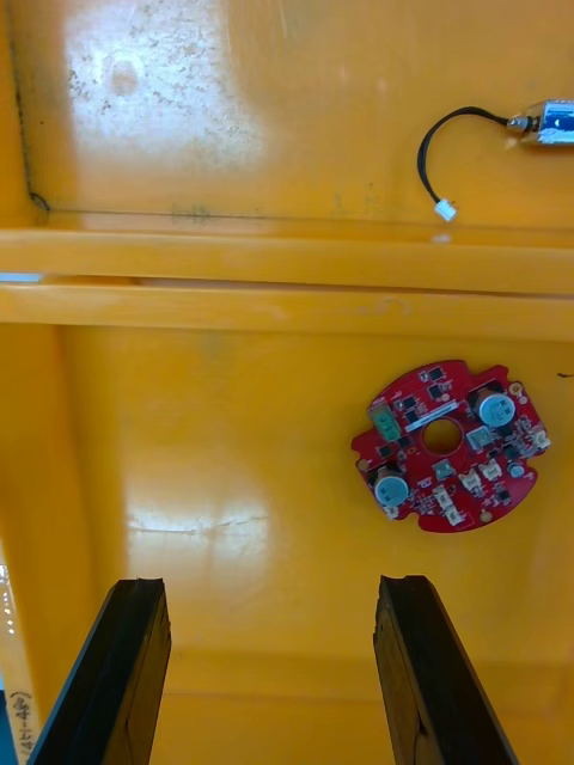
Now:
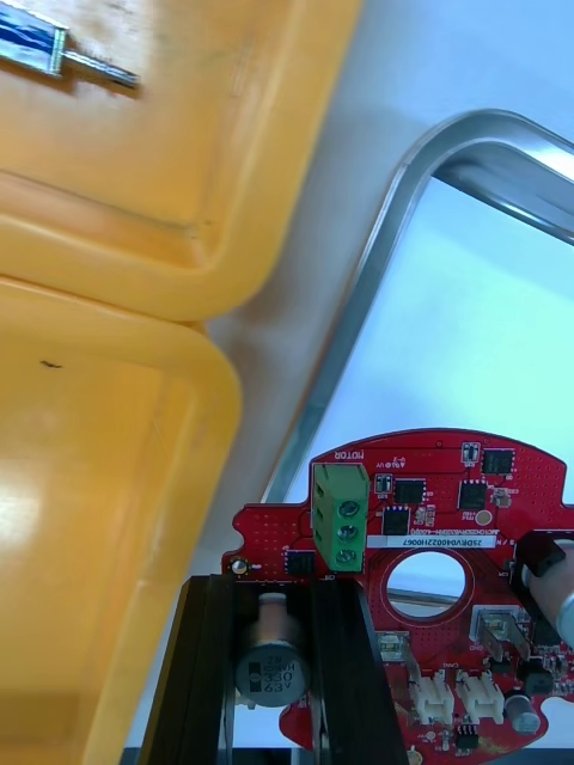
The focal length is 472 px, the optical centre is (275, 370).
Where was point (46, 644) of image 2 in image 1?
[543, 619]
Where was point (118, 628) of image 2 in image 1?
out of view
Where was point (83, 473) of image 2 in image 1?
out of view
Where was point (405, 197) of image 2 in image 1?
out of view
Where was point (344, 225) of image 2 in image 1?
out of view
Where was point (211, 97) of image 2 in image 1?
out of view
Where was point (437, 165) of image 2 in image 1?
out of view
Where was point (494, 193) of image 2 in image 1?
out of view
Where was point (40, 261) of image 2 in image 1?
out of view
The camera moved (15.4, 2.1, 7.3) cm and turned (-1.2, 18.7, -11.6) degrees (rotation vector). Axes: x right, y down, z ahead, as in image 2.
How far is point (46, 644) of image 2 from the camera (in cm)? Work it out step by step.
In image 1: (543, 619)
Lens distortion: small
Corrected for the turn = (543, 619) rotated by (1.2, -18.7, 11.6) degrees = (319, 611)
Disparity in x = 319 - 46 = 273 px
Pixels from centre = 319 - 275 = 44 px
Depth = (focal length * move right - pixels from centre * move ahead) / disparity = (472 * 15.4 - 44 * 7.3) / 273 = (7268.8 - 321.2) / 273 = 6947.6 / 273 = 25.4 cm
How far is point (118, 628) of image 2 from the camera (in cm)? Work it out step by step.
In image 1: out of view, so can't triangulate
Depth by eye: about 17.5 cm
